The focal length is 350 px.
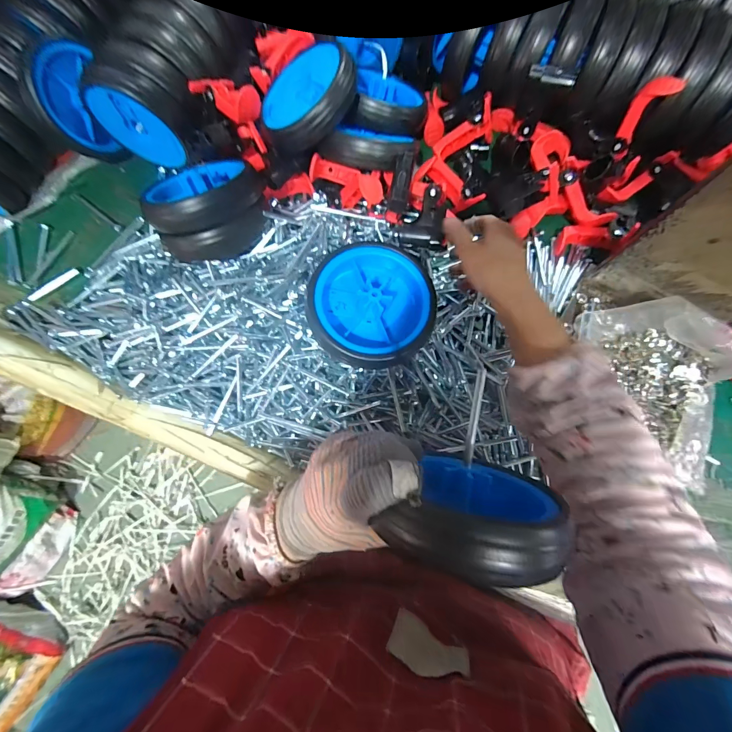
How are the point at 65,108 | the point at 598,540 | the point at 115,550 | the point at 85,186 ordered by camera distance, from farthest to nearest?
the point at 115,550
the point at 85,186
the point at 65,108
the point at 598,540

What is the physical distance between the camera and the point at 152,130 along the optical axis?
0.457 metres

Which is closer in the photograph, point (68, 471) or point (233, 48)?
point (233, 48)

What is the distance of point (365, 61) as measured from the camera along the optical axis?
1.609 feet

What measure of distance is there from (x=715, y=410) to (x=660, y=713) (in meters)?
0.381

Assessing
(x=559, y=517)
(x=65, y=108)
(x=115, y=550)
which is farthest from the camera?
(x=115, y=550)

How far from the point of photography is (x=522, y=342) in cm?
31.9

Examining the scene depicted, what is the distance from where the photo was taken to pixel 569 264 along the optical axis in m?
0.470

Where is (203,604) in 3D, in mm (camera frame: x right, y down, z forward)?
(-132, 193, 281)

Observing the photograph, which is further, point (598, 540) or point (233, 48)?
point (233, 48)

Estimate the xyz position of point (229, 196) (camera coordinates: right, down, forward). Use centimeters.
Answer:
(-15.3, -19.0, 39.0)

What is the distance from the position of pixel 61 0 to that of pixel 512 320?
0.694 meters

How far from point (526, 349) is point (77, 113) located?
648mm

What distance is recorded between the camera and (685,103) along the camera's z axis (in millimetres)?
426

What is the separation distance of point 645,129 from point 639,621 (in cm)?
56.0

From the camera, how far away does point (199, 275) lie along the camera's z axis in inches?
17.28

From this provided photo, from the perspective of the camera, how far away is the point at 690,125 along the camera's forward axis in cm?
43.9

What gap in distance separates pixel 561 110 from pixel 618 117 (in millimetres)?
71

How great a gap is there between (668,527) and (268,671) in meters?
0.280

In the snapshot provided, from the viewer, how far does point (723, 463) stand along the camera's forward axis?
414mm

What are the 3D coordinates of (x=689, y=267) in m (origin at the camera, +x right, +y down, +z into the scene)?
(0.333, -0.101, 0.357)

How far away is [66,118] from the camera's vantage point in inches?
18.17

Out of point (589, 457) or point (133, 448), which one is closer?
point (589, 457)
